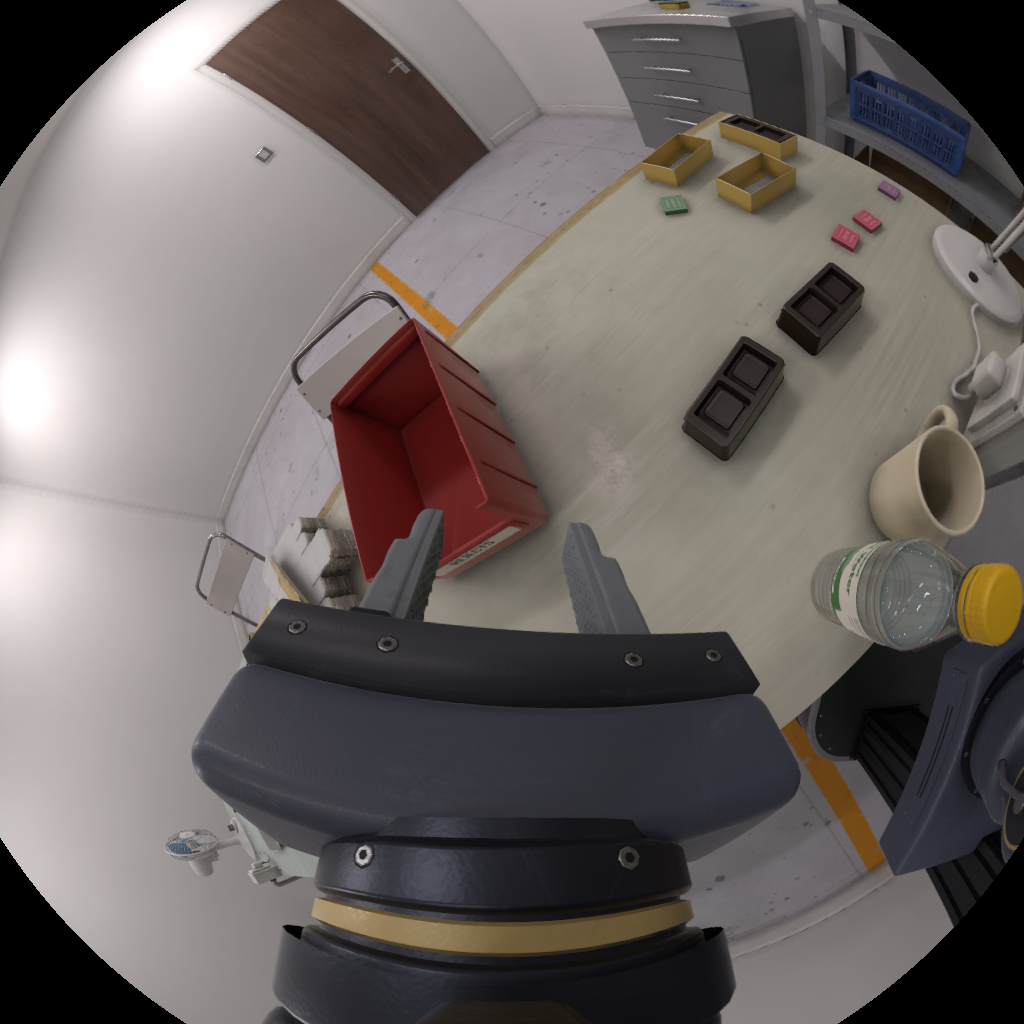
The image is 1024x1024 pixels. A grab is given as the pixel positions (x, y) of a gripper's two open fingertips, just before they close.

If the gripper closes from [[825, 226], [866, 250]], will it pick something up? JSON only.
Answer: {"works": true}

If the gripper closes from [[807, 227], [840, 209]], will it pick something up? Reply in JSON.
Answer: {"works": false, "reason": "misses"}

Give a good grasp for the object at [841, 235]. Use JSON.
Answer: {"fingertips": [[827, 229], [863, 249]]}

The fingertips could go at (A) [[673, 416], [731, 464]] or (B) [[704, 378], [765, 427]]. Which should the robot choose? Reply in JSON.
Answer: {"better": "B", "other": "off_balance"}

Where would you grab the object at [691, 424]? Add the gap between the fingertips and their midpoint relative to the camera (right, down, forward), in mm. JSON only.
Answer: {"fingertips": [[704, 379], [766, 423]], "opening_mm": 73, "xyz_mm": [208, -104, 286]}

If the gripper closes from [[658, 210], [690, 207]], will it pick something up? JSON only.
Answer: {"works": true}

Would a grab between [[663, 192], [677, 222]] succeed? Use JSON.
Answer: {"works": true}

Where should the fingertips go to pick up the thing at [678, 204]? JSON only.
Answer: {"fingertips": [[654, 209], [692, 204]]}

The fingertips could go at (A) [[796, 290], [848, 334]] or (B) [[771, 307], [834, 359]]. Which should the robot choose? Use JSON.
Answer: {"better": "A", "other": "off_balance"}

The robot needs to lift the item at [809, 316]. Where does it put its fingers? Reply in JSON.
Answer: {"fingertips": [[802, 280], [851, 337]]}

